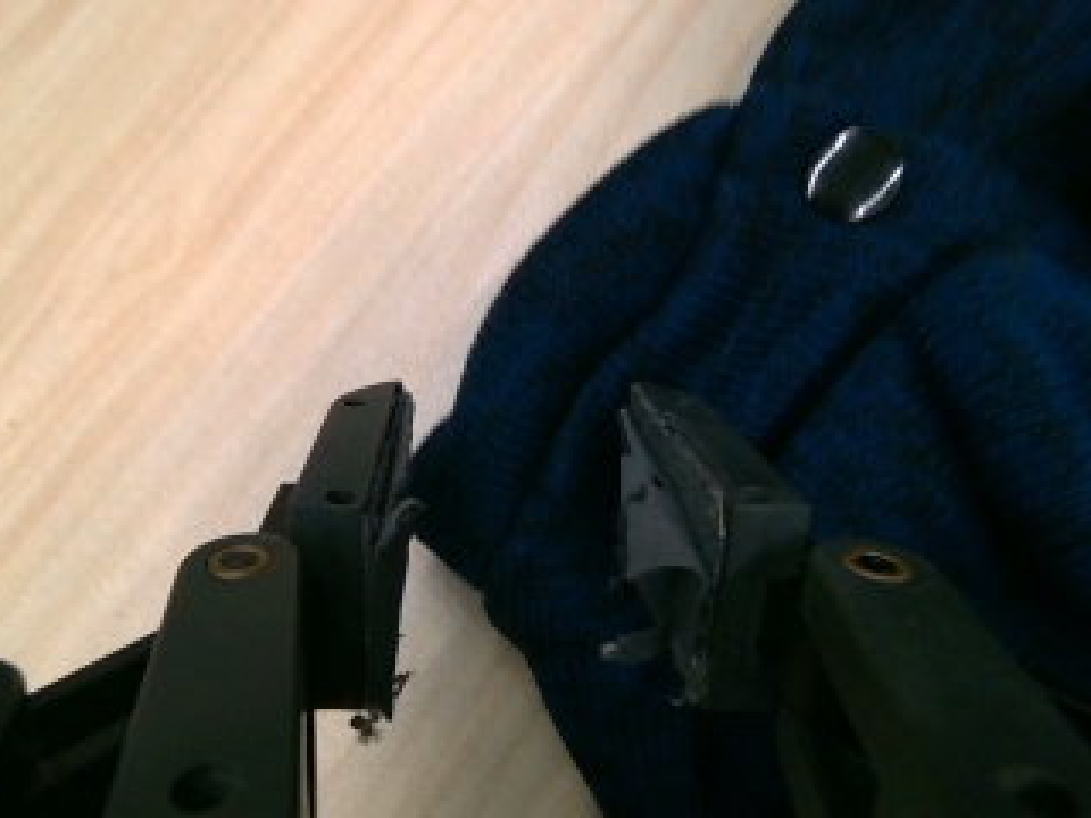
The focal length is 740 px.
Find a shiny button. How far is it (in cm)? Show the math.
Position in the image: (860, 175)
Endpoints: (828, 216), (881, 137)
Apparent span = √((881 - 828)² + (216 - 137)²) = 95 px
True span ≈ 1.3 cm
Depth = focal length × true span / apparent span = 740 × 1.3 / 95 = 10.1 cm
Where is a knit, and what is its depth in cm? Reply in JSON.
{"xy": [929, 380], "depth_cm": 9.4}
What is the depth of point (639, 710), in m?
0.092
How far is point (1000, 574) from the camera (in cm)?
9.1
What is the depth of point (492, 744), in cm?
11.7
